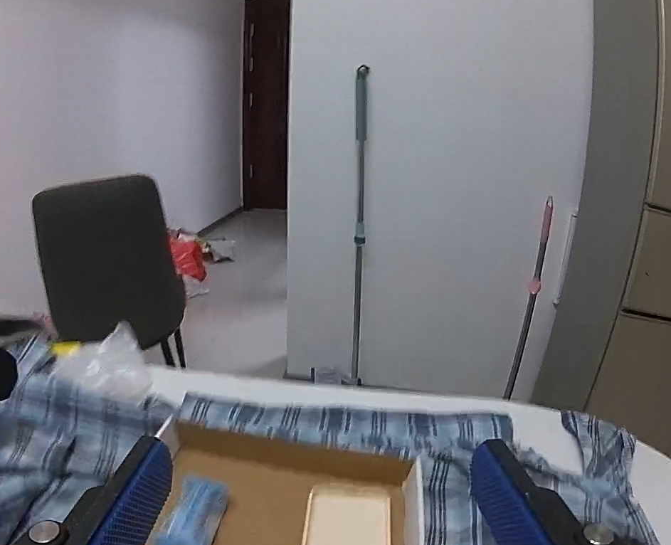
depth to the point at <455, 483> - 37.3cm.
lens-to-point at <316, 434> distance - 43.6cm.
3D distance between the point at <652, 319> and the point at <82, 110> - 253.3cm.
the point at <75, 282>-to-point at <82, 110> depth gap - 92.0cm.
